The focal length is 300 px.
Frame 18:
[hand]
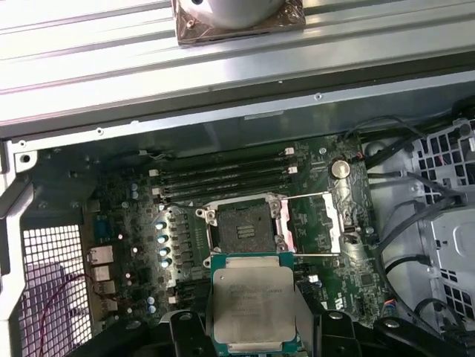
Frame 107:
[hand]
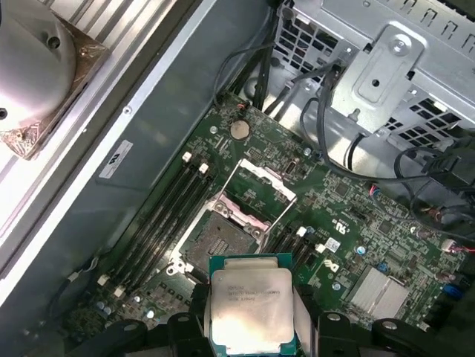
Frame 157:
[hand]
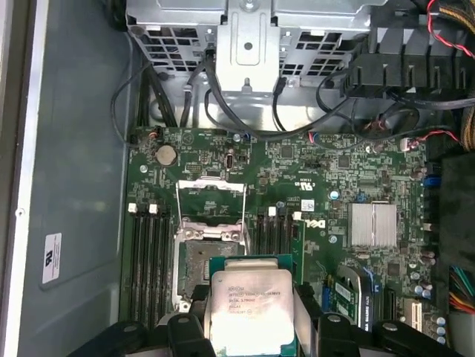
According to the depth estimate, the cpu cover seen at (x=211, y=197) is 30.0cm from the camera.
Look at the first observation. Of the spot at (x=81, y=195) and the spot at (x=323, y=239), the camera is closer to the spot at (x=81, y=195).
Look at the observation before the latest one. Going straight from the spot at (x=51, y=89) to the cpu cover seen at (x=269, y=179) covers 25.1cm.
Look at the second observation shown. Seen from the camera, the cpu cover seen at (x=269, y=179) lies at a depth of 30.7cm.
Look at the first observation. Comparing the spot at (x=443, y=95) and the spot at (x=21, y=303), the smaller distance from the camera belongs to the spot at (x=21, y=303).
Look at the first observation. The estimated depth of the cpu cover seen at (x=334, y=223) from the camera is 32.3cm.
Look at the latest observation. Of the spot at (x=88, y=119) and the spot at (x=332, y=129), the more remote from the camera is the spot at (x=332, y=129).
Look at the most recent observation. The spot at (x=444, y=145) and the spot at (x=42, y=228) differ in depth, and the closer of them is the spot at (x=42, y=228).
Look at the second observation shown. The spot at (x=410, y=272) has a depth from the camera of 29.8cm.
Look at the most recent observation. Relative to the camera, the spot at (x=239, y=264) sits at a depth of 16.0cm.
